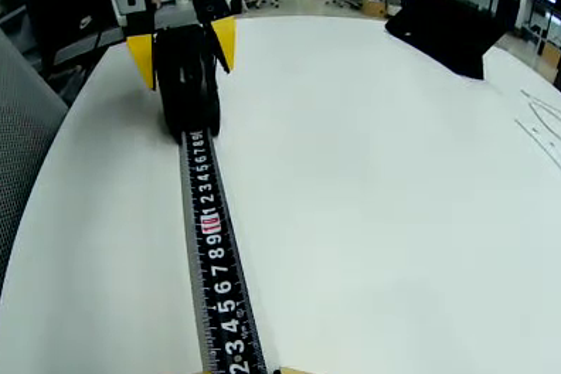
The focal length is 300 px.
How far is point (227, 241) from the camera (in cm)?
16.0
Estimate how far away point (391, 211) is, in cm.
17.7
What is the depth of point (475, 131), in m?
0.235
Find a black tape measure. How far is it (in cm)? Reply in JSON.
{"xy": [235, 364], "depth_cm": 12.1}
